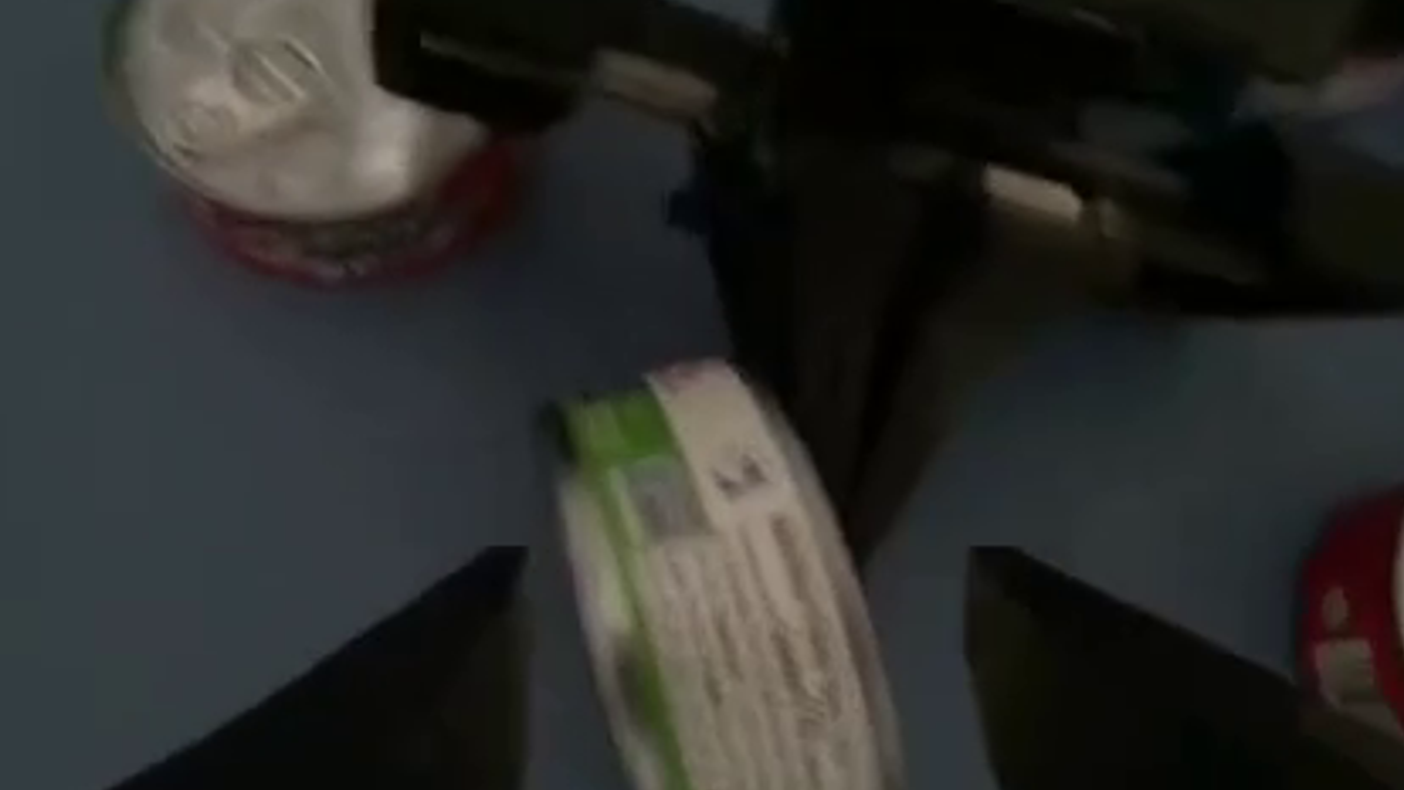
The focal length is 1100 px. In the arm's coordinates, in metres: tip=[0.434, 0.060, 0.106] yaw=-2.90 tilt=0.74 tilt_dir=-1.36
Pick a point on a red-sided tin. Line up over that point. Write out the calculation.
Red-sided tin: at (347, 181)
Spot straight below the gripper: (681, 709)
Gap right in the picture ≈ -0.068 m
Gap up in the picture ≈ 0.096 m
Picture right, in the arm's axes = (cos(yaw), sin(yaw)) = (cos(-2.90), sin(-2.90)) = (-0.971, -0.239)
Picture up, in the arm's axes = (-sin(yaw), cos(yaw)) = (0.239, -0.971)
Move = gap right * picture right + gap up * picture up = -0.068 * (-0.971, -0.239) + 0.096 * (0.239, -0.971) = (0.089, -0.077) m
Goal = tip + move = (0.434, 0.060) + (0.089, -0.077) = (0.523, -0.017) m
Distance to move = sqrt(0.089^2 + (-0.077)^2) = 0.118 m
Lined up already (within 0.02 m)? 0.118 >= 0.02, so no
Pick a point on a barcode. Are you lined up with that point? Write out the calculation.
Barcode: at (656, 479)
Spot straight below the gripper: (681, 709)
Gap right in the picture ≈ -0.009 m
Gap up in the picture ≈ 0.017 m
Picture right, in the arm's axes = (cos(yaw), sin(yaw)) = (cos(-2.90), sin(-2.90)) = (-0.971, -0.239)
Picture up, in the arm's axes = (-sin(yaw), cos(yaw)) = (0.239, -0.971)
Move = gap right * picture right + gap up * picture up = -0.009 * (-0.971, -0.239) + 0.017 * (0.239, -0.971) = (0.013, -0.014) m
Goal = tip + move = (0.434, 0.060) + (0.013, -0.014) = (0.447, 0.046) m
Distance to move = sqrt(0.013^2 + (-0.014)^2) = 0.019 m
Lined up (within 0.02 m)? 0.019 < 0.02, so yes
